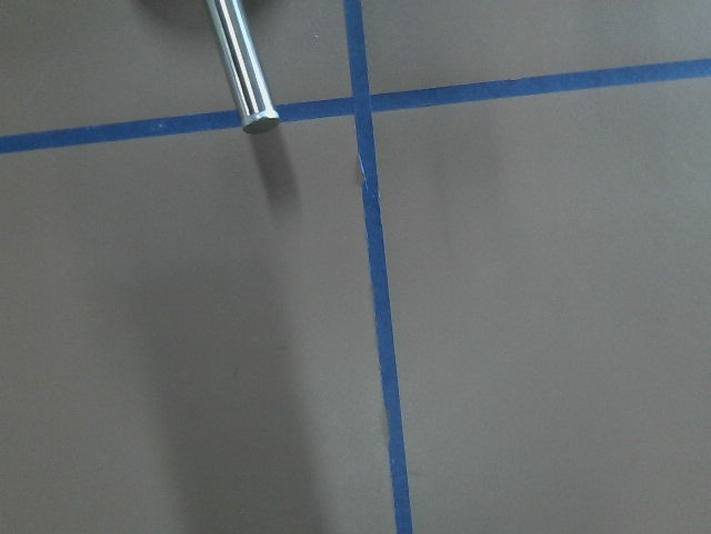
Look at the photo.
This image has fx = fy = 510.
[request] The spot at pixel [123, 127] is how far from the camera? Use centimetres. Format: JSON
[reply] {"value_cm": 30.2}
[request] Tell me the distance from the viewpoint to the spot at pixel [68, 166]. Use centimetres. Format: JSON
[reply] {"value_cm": 30.5}
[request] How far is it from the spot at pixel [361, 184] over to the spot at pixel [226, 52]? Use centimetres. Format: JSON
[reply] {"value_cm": 10.3}
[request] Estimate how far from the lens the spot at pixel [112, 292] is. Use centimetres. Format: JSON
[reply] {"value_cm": 31.1}
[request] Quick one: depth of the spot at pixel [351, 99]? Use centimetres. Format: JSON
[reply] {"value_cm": 30.2}
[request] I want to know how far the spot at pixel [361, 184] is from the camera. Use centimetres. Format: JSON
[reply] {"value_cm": 30.6}
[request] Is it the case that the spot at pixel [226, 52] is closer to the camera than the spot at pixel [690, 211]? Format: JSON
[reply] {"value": true}
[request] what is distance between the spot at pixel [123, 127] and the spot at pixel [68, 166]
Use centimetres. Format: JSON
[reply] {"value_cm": 4.1}
